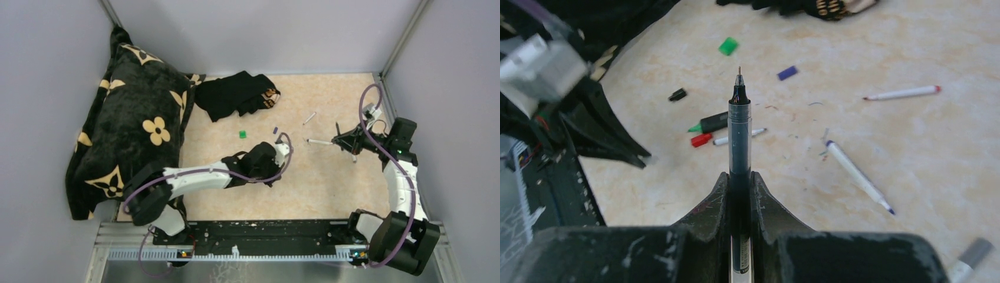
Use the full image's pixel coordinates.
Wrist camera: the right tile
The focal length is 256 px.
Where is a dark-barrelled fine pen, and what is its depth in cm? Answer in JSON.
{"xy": [739, 124], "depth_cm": 10.1}
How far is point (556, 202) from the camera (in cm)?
45.7
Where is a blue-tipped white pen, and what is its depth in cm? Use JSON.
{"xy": [856, 174], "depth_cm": 30.2}
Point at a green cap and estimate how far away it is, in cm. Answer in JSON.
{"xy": [728, 46], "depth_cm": 47.2}
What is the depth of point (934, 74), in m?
0.332
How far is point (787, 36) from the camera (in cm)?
45.0
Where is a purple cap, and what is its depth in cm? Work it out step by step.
Pixel: (787, 73)
Edge pixels: (778, 77), (796, 68)
Size in pixels = sqrt((796 - 778)**2 + (77 - 68)**2) = 20 px
Actual size ~ 3.2 cm
Depth = focal length * actual size / size in pixels = 256 * 3.2 / 20 = 41.0 cm
